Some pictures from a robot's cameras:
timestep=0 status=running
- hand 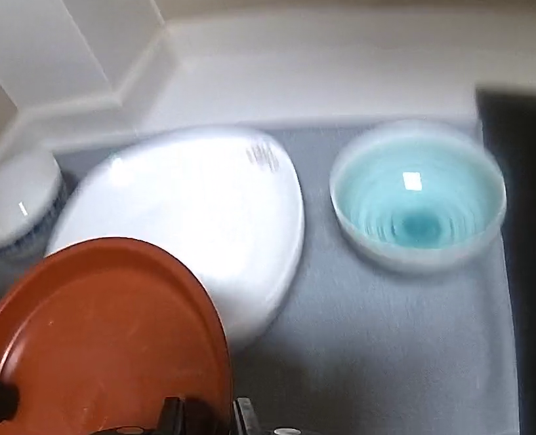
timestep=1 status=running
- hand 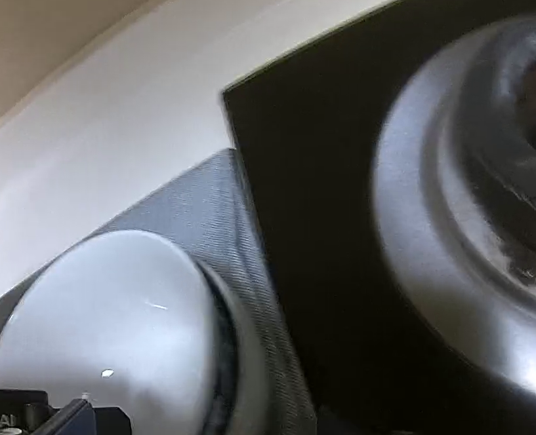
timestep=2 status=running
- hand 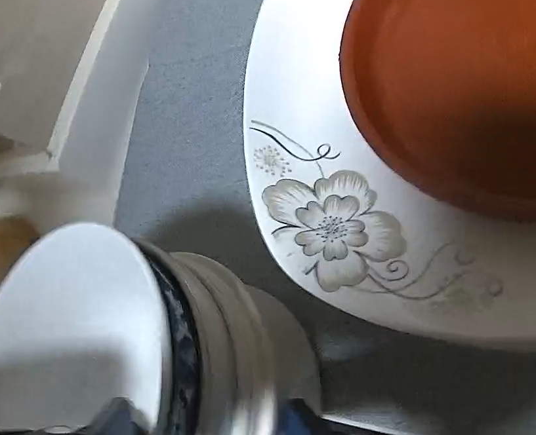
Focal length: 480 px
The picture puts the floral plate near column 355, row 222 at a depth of 7 inches.
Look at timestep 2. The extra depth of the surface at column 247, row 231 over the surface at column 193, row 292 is 4 inches.
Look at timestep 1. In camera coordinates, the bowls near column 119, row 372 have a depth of 7 inches.
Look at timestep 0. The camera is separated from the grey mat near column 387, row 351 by 12 inches.
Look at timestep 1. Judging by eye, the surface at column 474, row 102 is 7 inches from the camera.
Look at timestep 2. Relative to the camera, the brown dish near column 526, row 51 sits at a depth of 7 inches.
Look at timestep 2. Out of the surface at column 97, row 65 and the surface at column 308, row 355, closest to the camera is the surface at column 308, row 355.
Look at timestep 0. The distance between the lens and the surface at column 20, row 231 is 15 inches.
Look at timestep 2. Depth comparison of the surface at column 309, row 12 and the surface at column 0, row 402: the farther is the surface at column 309, row 12.
